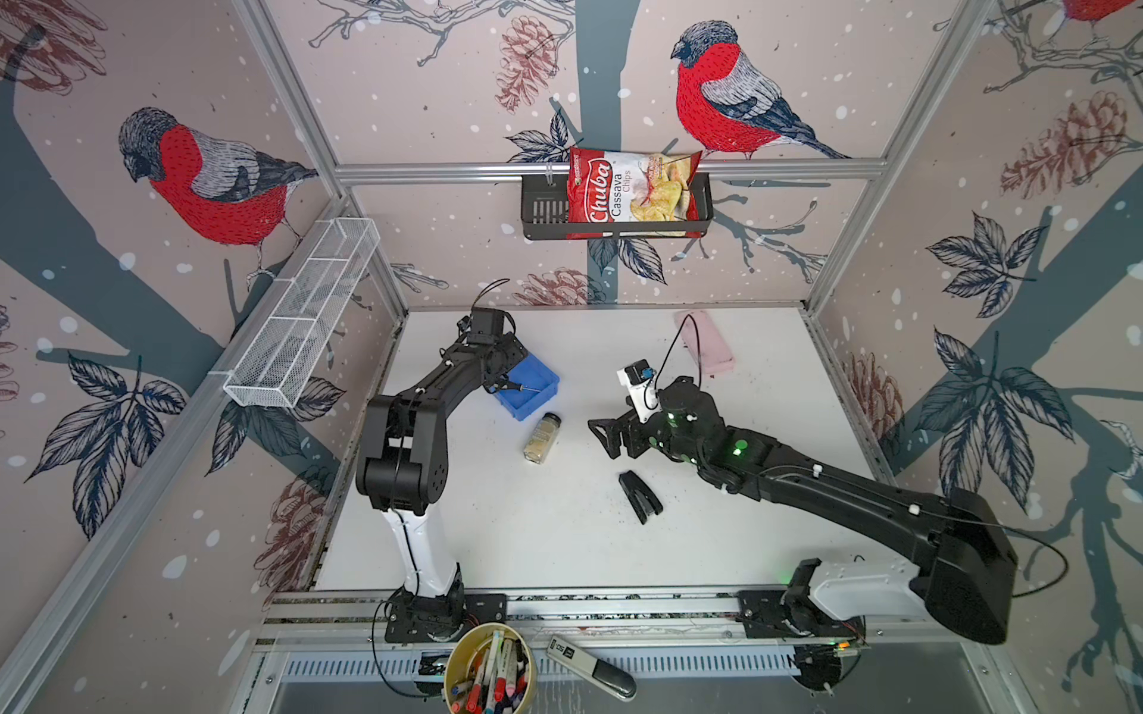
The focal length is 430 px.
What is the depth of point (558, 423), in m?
0.965
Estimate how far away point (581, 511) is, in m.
0.874
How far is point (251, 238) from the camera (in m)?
0.748
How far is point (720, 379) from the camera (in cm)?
107.9
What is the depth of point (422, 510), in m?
0.534
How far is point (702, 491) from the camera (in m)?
0.899
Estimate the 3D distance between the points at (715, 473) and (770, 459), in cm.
7.1
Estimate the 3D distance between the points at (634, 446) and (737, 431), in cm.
15.7
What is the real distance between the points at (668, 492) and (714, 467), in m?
0.352
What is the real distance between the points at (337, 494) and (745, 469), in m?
0.867
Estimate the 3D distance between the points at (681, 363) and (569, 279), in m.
0.385
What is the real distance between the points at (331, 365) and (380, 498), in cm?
55.9
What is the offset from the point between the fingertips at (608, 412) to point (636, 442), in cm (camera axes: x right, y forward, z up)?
3.9, -9.5, -3.3
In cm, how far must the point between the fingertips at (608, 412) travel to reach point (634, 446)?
10.9
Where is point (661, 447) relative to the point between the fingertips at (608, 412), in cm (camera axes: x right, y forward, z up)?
7.3, -11.6, -3.5
